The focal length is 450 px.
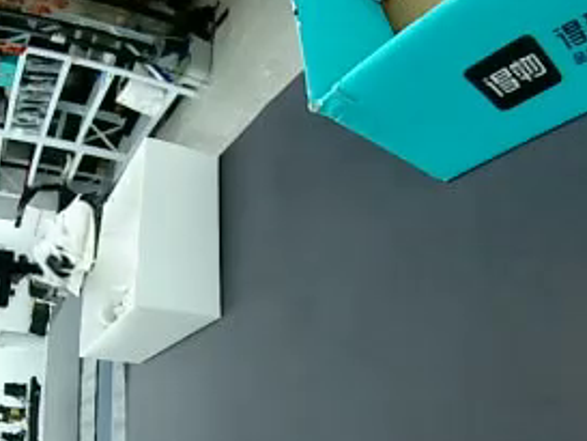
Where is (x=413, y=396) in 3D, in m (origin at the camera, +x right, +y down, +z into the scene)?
(0.108, 0.147, 0.361)

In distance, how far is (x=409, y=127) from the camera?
0.33 meters

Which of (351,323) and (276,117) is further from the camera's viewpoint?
(276,117)

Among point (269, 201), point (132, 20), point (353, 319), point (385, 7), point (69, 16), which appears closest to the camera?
point (353, 319)

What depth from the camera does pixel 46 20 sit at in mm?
2760

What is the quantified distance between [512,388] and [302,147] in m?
0.41

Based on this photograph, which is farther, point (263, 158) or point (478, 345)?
point (263, 158)

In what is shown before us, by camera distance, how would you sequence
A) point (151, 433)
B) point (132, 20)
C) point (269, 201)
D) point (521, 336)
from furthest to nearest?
point (132, 20)
point (151, 433)
point (269, 201)
point (521, 336)

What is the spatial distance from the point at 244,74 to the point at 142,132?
154.8 centimetres

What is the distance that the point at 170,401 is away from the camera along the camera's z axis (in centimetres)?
75.0

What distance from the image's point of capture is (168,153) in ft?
2.45

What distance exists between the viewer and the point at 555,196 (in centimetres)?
31.0

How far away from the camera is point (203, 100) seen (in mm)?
3349

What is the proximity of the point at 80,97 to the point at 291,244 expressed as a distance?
444.1 centimetres

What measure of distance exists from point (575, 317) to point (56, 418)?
215.0 centimetres

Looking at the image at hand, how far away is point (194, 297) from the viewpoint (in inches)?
25.66

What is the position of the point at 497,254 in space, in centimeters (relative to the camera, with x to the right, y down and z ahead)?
(16.5, 1.9, 34.0)

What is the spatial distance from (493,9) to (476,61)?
44 mm

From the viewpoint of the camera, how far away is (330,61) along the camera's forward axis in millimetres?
355

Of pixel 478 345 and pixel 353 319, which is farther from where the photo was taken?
pixel 353 319

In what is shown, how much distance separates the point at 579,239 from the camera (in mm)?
285

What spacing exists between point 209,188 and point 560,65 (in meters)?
0.60

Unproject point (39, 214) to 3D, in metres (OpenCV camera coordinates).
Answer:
(-2.119, -0.163, 3.422)
